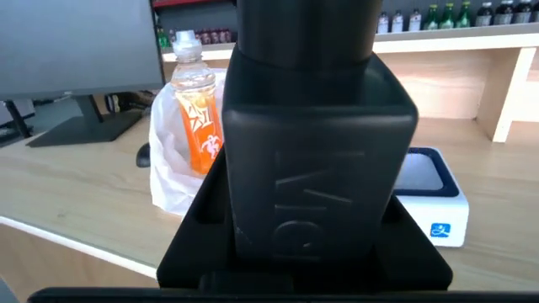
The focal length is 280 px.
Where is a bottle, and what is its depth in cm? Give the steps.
Pixel: (194, 77)
Opposite edges: (179, 105), (214, 96)
Span in the image = √((214 - 179)² + (105 - 96)²) = 36 px
Actual span ≈ 5.2 cm
Distance from the camera = focal length × actual span / span in the image = 280 × 5.2 / 36 = 40.4 cm
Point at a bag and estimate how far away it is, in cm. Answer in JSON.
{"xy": [174, 181], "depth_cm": 39.7}
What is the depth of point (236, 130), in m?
0.051
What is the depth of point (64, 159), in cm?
61.3
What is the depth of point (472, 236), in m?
0.313
